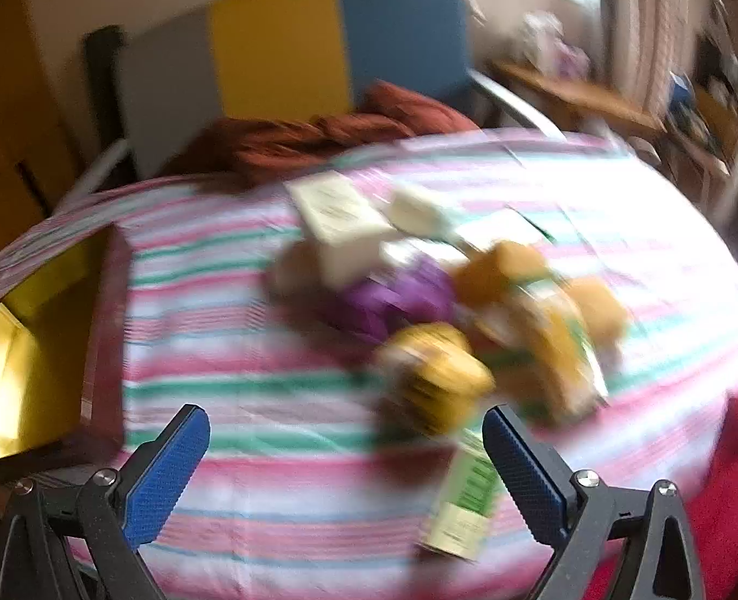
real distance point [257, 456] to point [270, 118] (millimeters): 944
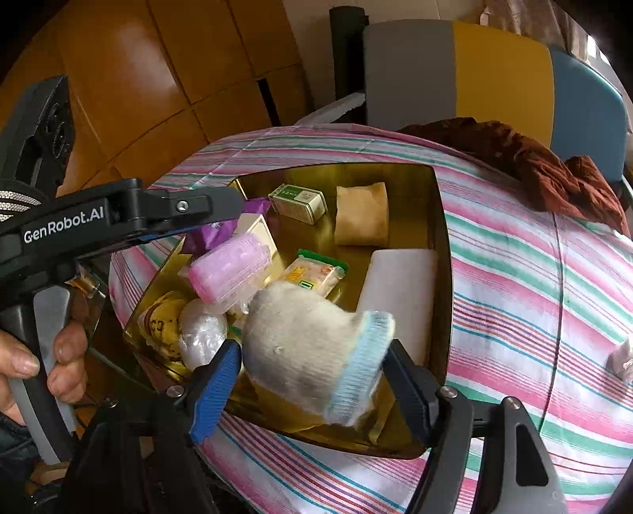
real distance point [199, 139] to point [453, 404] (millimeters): 1093
